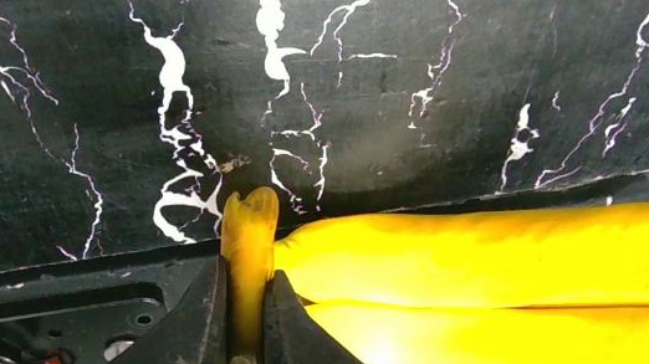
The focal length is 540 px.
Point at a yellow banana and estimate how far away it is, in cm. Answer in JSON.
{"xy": [639, 252], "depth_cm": 17.2}
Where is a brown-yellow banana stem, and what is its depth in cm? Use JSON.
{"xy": [251, 215], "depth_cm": 13.5}
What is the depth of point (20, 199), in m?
0.194
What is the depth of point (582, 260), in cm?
17.9
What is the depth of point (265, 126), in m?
0.189
